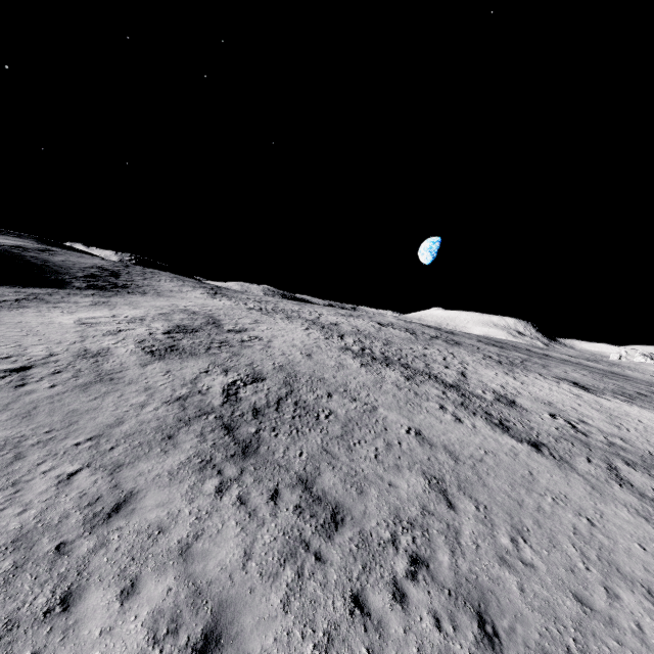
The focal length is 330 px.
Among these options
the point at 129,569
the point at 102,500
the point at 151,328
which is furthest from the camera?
the point at 151,328

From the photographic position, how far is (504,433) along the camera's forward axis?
17328 millimetres

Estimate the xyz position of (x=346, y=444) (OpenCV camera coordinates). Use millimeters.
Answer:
(833, 4892, 13672)

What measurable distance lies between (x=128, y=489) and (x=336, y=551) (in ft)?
19.7

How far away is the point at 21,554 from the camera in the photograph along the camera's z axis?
695 cm

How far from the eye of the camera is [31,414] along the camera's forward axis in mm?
11672

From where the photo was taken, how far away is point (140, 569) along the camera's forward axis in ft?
23.3

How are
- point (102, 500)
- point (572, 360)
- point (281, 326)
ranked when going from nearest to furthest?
1. point (102, 500)
2. point (281, 326)
3. point (572, 360)

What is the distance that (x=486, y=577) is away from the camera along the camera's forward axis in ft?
27.6

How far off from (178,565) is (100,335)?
773 inches

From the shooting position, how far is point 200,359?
817 inches

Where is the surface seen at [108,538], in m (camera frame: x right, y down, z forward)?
(-5.12, 4.95, 7.67)

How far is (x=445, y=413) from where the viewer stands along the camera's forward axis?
61.9 feet

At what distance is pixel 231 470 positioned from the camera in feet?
35.3

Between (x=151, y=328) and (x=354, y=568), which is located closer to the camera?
(x=354, y=568)

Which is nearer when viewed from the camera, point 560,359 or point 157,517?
point 157,517

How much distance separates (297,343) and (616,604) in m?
24.6

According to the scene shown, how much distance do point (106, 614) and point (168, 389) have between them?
406 inches

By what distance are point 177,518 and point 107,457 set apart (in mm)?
3578

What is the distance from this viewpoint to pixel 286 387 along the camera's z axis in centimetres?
1856

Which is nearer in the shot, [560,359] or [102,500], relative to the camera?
[102,500]

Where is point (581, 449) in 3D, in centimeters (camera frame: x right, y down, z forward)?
(1313, 629, 1684)

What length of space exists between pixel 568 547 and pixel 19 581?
1391cm
